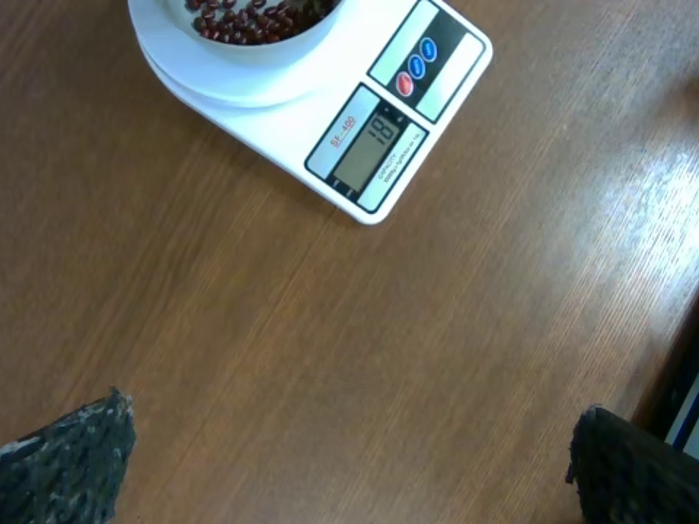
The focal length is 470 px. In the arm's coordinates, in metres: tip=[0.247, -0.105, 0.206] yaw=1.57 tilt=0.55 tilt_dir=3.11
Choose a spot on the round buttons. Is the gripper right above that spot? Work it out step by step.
Round buttons: at (414, 66)
Spot straight below the gripper: (352, 344)
Error right in the image: about 0.040 m
Error up in the image: about 0.184 m
Image right, in the arm's axes = (cos(yaw), sin(yaw)) = (cos(1.57), sin(1.57)) = (0.001, 1.000)
Image up, in the arm's axes = (-sin(yaw), cos(yaw)) = (-1.000, 0.001)
Move = error right * image right + error up * image up = 0.040 * (0.001, 1.000) + 0.184 * (-1.000, 0.001) = (-0.184, 0.040) m
Goal = tip + move = (0.247, -0.105) + (-0.184, 0.040) = (0.063, -0.065) m
Distance to move = sqrt((-0.184)^2 + 0.040^2) = 0.188 m
Lined up (within 0.02 m)? 0.188 >= 0.02, so no
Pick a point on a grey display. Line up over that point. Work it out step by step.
Grey display: at (370, 146)
Spot straight below the gripper: (352, 344)
Error right in the image: about 0.011 m
Error up in the image: about 0.129 m
Image right, in the arm's axes = (cos(yaw), sin(yaw)) = (cos(1.57), sin(1.57)) = (0.001, 1.000)
Image up, in the arm's axes = (-sin(yaw), cos(yaw)) = (-1.000, 0.001)
Move = error right * image right + error up * image up = 0.011 * (0.001, 1.000) + 0.129 * (-1.000, 0.001) = (-0.129, 0.011) m
Goal = tip + move = (0.247, -0.105) + (-0.129, 0.011) = (0.118, -0.094) m
Distance to move = sqrt((-0.129)^2 + 0.011^2) = 0.129 m
Already lined up (within 0.02 m)? 0.129 >= 0.02, so no
